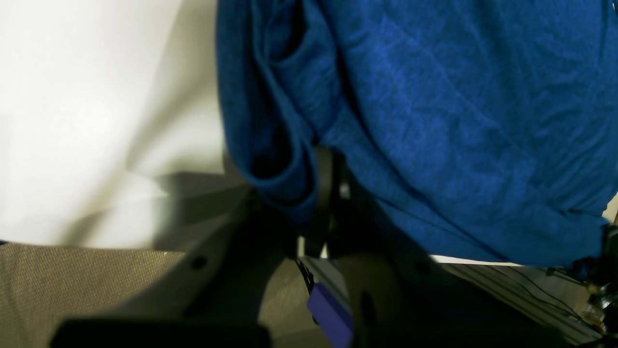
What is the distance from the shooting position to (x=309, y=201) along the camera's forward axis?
98 millimetres

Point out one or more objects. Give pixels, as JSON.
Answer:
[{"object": "T-shirt", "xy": [458, 121]}]

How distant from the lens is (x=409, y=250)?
0.068 meters

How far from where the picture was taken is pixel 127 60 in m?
0.085
